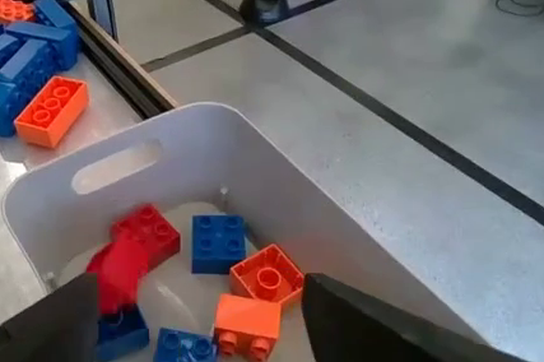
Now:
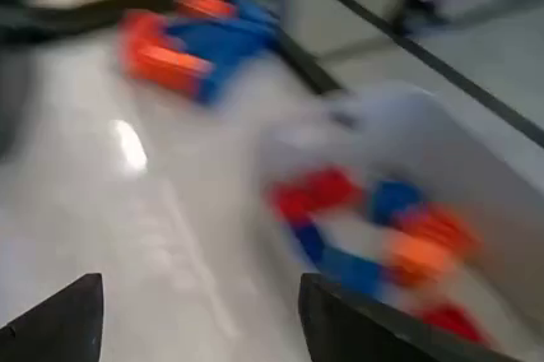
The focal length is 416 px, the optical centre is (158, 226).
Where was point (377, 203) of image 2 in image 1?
[196, 243]
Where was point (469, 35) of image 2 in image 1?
[313, 20]
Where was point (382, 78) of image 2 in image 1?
[244, 67]
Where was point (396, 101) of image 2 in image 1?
[195, 118]
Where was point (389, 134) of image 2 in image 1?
[198, 156]
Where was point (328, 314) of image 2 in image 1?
on the gripper
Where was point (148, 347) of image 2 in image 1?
out of view
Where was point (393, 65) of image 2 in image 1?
[252, 53]
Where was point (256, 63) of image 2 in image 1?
[67, 76]
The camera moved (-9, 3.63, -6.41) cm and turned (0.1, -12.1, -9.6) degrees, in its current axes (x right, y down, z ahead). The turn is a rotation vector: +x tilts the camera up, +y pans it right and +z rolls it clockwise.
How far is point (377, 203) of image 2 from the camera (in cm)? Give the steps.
In image 1: (196, 243)
Lens distortion: small
Without the rotation = (196, 243) rotated by (-0.1, 12.1, 9.6) degrees = (284, 258)
Disparity in x = 284 - 377 = -93 px
Pixels from centre = 284 - 158 = 126 px
Depth = (focal length * move right - pixels from centre * move ahead) / disparity = (416 * (-9) - 126 * (-6.41)) / (-93) = (-3744 - (-807.66)) / (-93) = -2936.34 / (-93) = 31.6 cm
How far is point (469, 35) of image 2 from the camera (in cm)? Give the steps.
In image 1: (313, 20)
Lens distortion: small
Without the rotation = (313, 20) rotated by (-0.1, 12.1, 9.6) degrees = (461, 36)
Disparity in x = 461 - 469 = -8 px, too small to triangulate
Depth ≈ 181.0 cm
